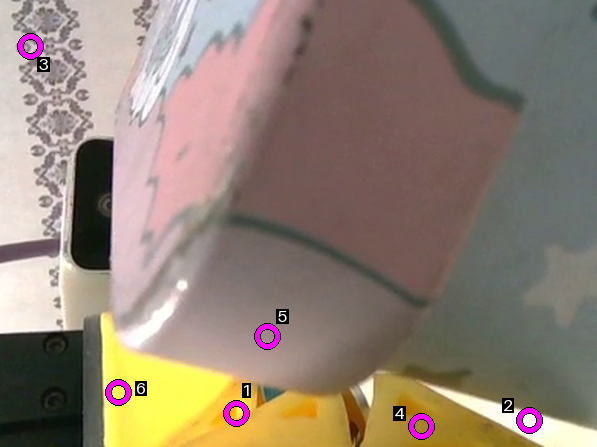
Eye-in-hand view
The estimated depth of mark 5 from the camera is 5 centimetres.
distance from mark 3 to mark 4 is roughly 75 centimetres
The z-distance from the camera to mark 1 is 11 centimetres.
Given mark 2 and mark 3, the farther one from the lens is mark 3.
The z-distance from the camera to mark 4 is 8 centimetres.
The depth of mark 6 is 12 centimetres.
